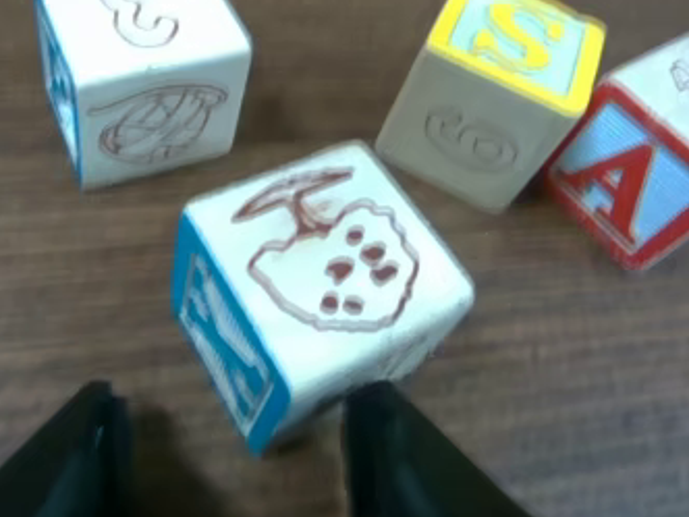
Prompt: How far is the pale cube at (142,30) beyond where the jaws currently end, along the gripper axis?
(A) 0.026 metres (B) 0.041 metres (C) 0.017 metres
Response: B

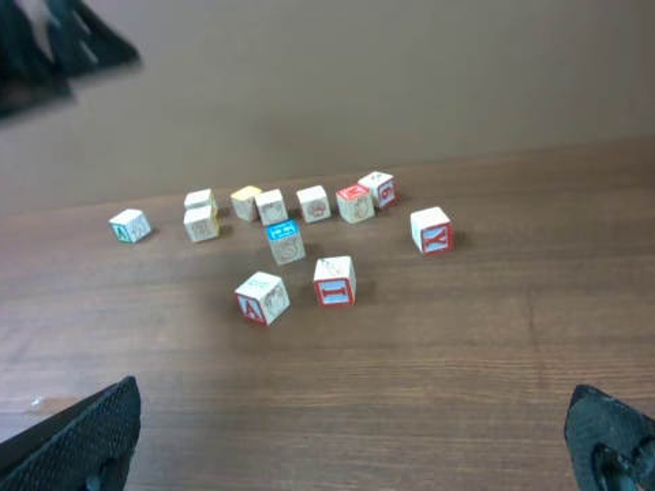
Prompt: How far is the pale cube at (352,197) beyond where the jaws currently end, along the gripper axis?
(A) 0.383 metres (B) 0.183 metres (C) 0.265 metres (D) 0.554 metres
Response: A

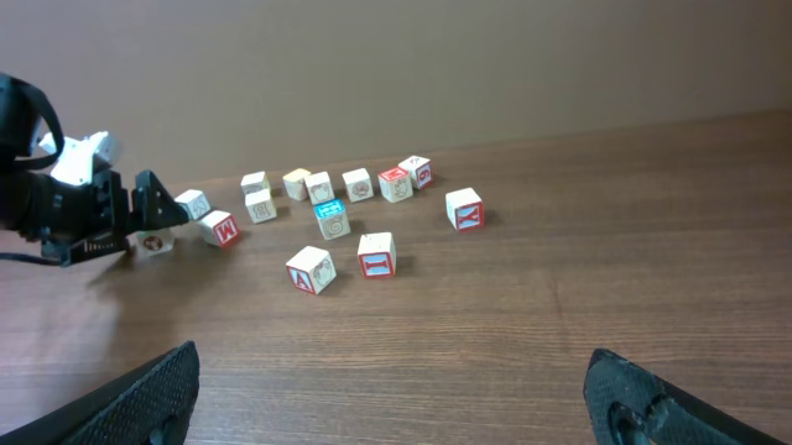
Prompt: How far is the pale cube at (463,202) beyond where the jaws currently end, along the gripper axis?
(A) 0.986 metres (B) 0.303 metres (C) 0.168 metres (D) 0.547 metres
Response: B

